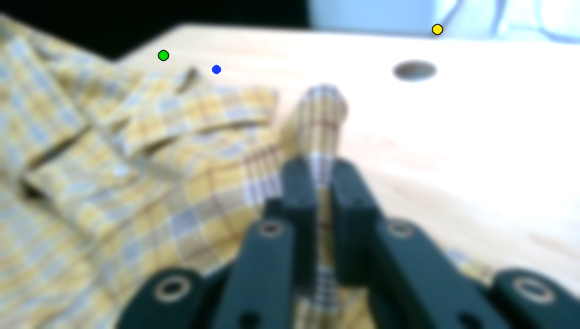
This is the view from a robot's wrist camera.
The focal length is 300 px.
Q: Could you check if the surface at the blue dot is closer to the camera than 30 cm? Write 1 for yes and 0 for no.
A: 0
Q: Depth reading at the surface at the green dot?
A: 56.0 cm.
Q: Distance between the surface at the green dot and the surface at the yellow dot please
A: 151.9 cm.
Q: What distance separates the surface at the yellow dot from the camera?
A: 156.5 cm.
